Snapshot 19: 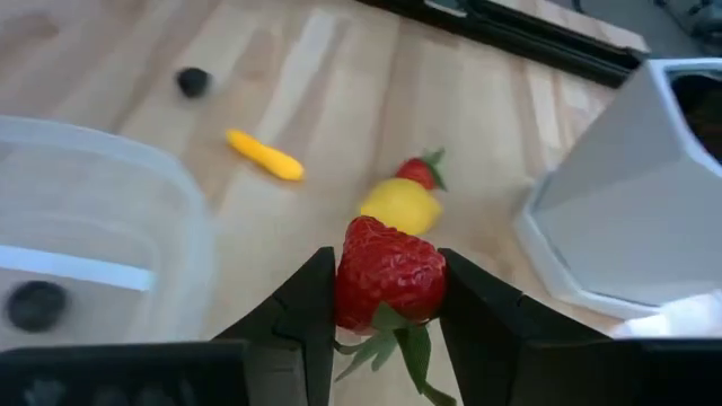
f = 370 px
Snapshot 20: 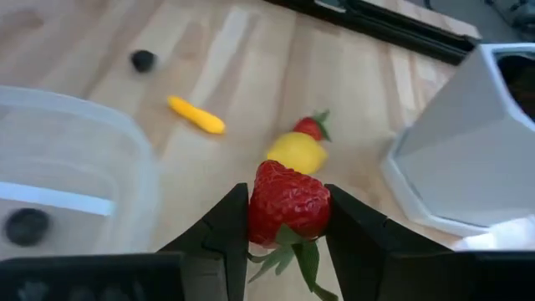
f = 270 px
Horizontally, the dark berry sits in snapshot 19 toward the left.
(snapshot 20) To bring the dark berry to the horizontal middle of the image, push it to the right.
